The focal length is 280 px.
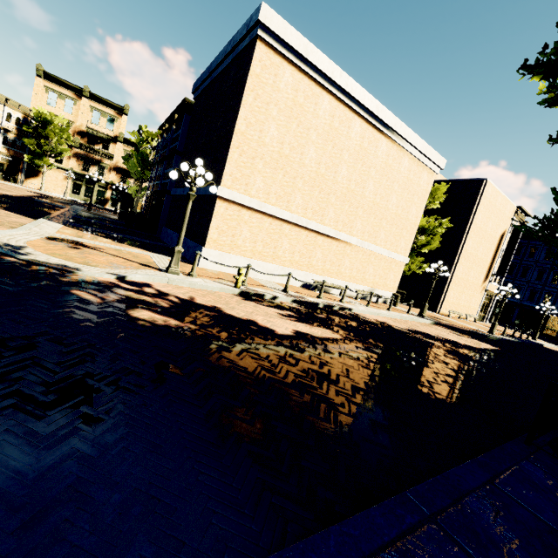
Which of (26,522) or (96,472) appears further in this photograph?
(96,472)

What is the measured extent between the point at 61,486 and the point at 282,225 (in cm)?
1260

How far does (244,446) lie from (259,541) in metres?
0.85

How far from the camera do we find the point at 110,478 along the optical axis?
6.68ft

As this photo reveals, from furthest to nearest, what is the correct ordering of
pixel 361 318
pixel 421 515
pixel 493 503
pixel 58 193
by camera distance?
pixel 58 193
pixel 361 318
pixel 493 503
pixel 421 515

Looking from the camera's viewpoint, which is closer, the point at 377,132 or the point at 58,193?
the point at 377,132

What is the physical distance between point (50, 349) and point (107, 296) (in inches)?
99.1

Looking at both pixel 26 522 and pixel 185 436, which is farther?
pixel 185 436

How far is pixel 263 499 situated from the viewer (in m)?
2.22

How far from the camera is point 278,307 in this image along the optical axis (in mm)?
9242

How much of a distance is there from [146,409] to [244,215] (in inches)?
417

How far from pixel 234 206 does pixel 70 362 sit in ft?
32.5

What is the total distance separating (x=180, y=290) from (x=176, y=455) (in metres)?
5.79

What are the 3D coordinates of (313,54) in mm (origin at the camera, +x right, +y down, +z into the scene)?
(1493, -9732, 12094)

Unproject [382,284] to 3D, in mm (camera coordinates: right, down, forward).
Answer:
(7042, 386, 19016)

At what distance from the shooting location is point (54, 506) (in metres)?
1.75

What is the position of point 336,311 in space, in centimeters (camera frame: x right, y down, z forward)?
(236, 135, 1154)

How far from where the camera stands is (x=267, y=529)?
6.54ft

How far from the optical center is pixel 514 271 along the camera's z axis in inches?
1634

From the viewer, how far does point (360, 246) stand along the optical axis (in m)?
16.8

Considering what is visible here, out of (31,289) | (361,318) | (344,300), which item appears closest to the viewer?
(31,289)

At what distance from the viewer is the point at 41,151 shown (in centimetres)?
3725

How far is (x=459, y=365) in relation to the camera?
8445 mm
